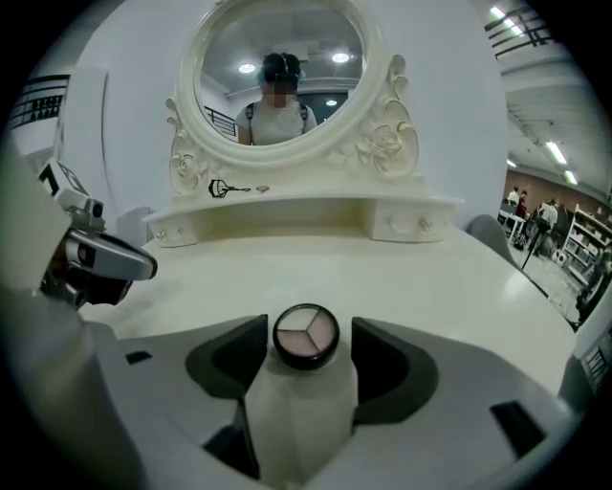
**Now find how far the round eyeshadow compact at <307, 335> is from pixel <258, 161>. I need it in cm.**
33.8

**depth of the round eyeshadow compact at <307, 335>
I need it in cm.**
8.5

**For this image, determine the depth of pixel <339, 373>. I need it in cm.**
9.0

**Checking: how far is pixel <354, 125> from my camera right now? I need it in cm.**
24.1

